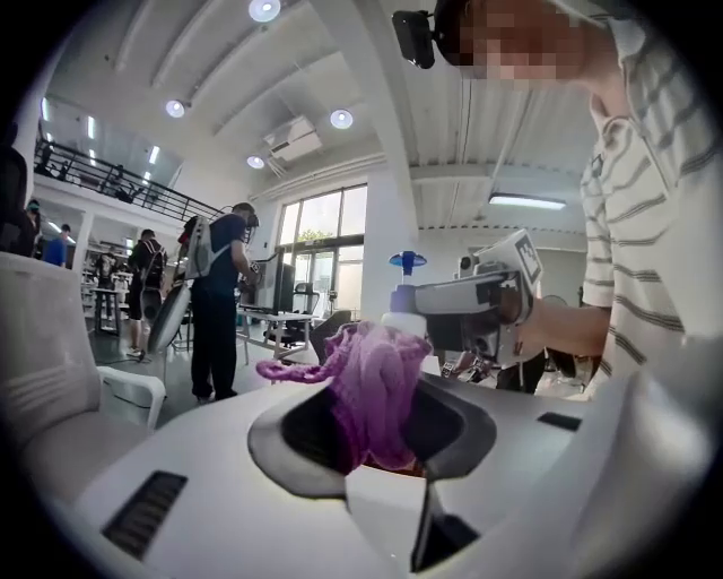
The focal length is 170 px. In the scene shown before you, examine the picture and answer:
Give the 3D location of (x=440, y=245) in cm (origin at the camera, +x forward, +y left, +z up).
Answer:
(348.9, -166.4, 95.4)

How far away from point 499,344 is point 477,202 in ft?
10.405

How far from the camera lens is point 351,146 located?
4.064m

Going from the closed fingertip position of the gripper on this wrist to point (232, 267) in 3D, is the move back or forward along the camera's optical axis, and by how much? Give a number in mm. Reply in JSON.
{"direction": "forward", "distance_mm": 870}

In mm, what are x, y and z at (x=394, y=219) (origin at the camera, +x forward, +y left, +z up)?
(3875, -745, 1663)

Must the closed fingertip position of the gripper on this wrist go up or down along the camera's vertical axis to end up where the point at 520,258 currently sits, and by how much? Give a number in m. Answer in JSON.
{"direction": "up", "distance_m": 0.086}

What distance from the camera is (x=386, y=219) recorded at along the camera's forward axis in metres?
3.950

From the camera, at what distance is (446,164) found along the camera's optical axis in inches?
67.58

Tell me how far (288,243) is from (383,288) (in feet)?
11.596

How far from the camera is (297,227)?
5.213 metres

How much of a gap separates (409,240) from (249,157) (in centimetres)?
494.5

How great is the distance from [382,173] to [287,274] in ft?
13.438

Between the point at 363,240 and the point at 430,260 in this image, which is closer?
the point at 430,260

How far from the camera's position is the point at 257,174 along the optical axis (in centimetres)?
487.5

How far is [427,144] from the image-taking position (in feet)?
4.887

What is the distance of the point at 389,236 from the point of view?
3.897m

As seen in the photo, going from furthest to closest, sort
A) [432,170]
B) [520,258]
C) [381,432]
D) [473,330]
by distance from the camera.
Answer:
[432,170], [473,330], [520,258], [381,432]

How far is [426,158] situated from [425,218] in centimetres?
155.2

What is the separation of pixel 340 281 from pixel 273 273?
348.3 cm

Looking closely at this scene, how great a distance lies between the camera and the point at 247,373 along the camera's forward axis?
156.2 centimetres

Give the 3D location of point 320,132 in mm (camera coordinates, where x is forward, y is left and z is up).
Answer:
(3665, 1188, 4322)

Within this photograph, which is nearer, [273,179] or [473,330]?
[473,330]

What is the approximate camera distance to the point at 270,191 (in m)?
4.843

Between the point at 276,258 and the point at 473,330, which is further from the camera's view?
the point at 276,258

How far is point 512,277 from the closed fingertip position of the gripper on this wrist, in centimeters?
16.2

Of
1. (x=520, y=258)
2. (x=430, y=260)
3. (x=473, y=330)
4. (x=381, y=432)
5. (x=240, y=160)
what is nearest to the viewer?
(x=381, y=432)

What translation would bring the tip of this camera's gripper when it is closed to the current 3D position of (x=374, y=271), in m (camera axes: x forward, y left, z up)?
(3.844, -0.248, 0.467)
